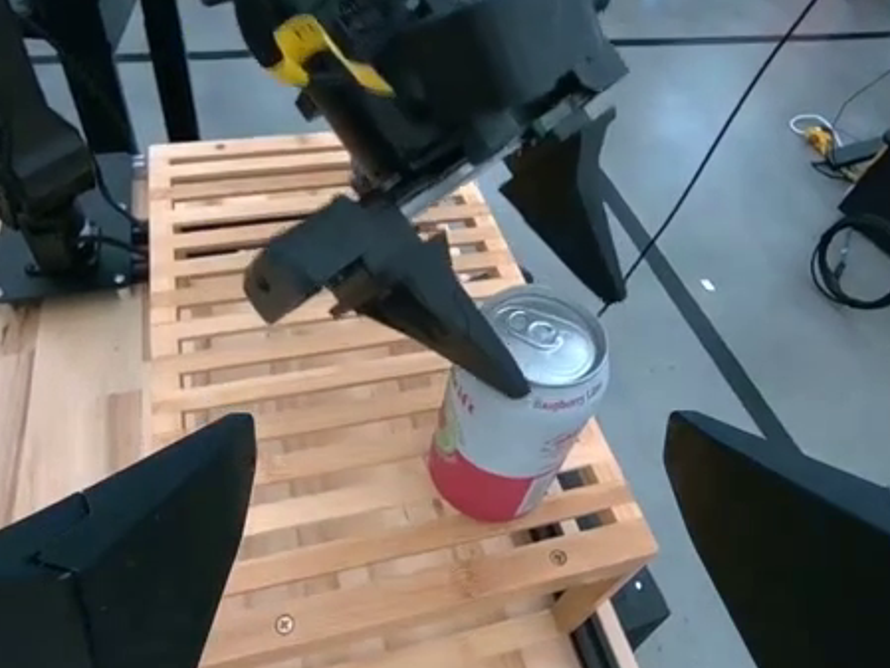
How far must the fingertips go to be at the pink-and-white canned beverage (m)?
0.185
